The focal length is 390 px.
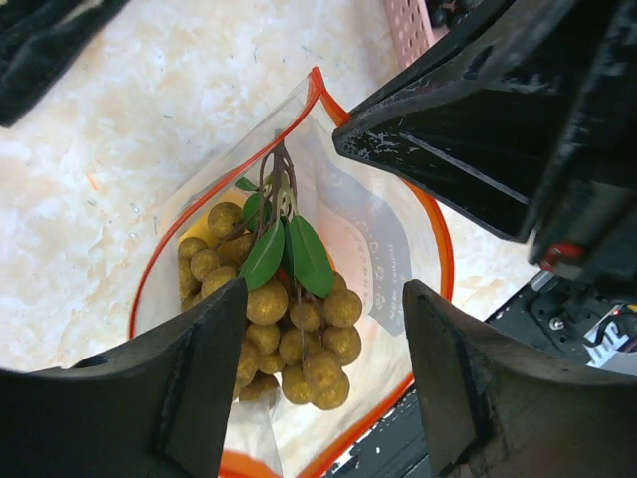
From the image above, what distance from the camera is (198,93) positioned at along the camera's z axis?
1.202 feet

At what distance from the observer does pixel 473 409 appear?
8.1 centimetres

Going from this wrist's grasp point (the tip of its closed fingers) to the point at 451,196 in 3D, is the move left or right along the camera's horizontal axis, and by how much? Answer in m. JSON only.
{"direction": "right", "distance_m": 0.045}

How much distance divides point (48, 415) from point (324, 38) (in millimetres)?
404

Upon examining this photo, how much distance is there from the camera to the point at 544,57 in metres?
0.080

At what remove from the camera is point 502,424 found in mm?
68

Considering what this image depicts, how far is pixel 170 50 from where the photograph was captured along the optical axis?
36.1cm

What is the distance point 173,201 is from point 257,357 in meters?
0.192

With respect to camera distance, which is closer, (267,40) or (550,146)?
(550,146)

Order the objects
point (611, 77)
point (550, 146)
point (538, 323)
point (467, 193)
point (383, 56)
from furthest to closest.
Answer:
point (538, 323) → point (383, 56) → point (467, 193) → point (550, 146) → point (611, 77)

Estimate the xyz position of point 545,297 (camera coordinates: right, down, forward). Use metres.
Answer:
(0.243, 0.063, 0.421)

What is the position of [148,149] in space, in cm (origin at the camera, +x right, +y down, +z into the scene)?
(-16.3, -8.4, 36.0)

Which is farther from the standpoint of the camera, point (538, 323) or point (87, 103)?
point (538, 323)

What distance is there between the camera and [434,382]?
0.110m

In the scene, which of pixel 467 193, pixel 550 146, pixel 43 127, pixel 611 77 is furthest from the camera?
pixel 43 127

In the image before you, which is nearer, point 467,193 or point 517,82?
point 517,82

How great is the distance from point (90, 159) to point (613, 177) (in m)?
0.390

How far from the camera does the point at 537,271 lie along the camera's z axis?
1.403 feet

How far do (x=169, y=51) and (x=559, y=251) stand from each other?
375 mm

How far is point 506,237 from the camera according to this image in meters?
0.133

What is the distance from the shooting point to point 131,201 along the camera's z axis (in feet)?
1.177

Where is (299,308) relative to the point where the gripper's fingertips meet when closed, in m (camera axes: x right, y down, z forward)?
(-0.015, 0.021, 0.079)

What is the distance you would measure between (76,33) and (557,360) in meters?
0.424

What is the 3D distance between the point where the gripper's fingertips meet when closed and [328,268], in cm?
7.2

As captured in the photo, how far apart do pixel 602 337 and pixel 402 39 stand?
15.44 inches

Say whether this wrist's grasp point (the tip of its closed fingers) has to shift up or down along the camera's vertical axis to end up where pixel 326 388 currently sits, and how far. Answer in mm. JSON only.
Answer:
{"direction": "down", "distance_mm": 64}

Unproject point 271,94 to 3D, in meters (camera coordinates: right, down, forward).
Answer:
(-0.051, -0.141, 0.377)
